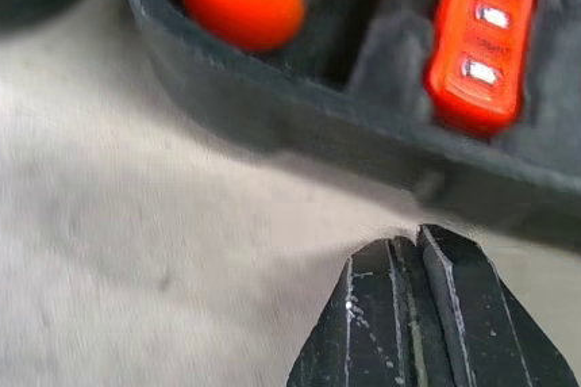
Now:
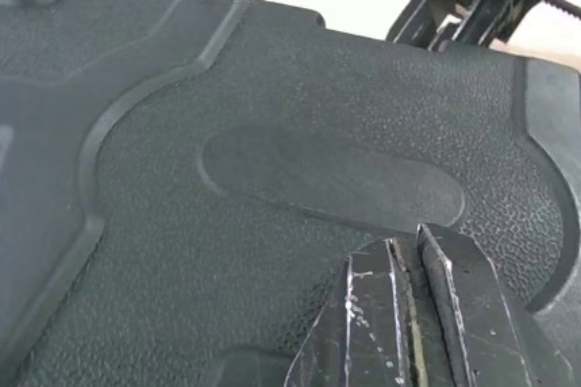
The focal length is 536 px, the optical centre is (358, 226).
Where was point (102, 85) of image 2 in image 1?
out of view
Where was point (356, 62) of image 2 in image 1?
out of view
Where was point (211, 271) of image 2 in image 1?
out of view
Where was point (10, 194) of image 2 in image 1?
out of view
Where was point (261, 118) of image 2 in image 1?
out of view
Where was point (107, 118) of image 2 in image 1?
out of view
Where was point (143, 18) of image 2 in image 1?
out of view
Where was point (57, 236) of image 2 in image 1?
out of view
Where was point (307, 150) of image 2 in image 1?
out of view
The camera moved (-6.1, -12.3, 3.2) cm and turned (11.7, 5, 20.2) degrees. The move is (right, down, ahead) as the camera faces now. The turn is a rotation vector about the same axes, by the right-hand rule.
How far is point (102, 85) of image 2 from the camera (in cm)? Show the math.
Same point in image 1: out of view, so can't triangulate
Estimated depth ≈ 15.0 cm
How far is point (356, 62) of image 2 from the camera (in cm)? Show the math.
Same point in image 1: out of view, so can't triangulate
Estimated depth ≈ 16.4 cm
